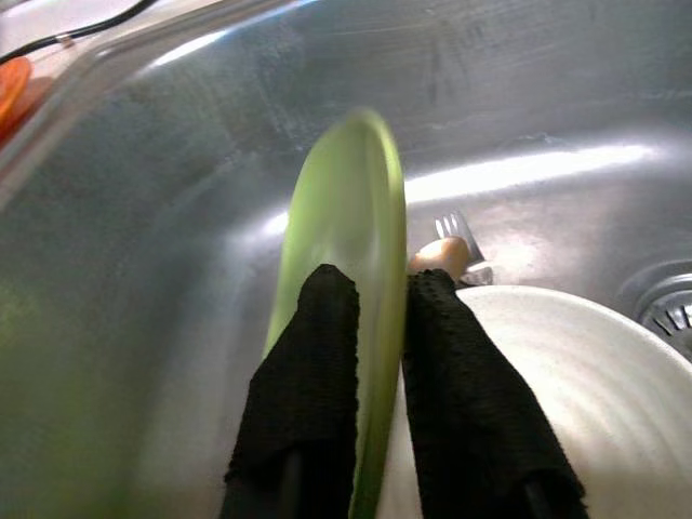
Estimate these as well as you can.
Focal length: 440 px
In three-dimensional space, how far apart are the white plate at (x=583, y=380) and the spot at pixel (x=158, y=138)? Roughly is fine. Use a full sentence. The actual distance between the white plate at (x=583, y=380) and the spot at pixel (x=158, y=138) is close to 30 cm.
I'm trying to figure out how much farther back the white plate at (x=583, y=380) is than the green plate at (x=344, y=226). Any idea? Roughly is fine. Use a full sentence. Compared with the green plate at (x=344, y=226), the white plate at (x=583, y=380) is farther from the lens by 8 cm.
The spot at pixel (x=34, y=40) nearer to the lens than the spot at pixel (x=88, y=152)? No.
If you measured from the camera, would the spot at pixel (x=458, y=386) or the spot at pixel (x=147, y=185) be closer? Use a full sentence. In this photo, of the spot at pixel (x=458, y=386) and the spot at pixel (x=147, y=185), the one closer to the camera is the spot at pixel (x=458, y=386).
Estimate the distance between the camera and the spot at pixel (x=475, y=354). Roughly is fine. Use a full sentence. From the viewpoint of this photo, the spot at pixel (x=475, y=354) is 7 cm away.
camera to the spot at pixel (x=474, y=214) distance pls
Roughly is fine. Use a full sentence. In camera coordinates, the spot at pixel (x=474, y=214) has a depth of 34 cm.
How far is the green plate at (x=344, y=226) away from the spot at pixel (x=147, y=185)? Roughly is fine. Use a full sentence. In the real scene, the green plate at (x=344, y=226) and the spot at pixel (x=147, y=185) are separated by 18 cm, point to point.
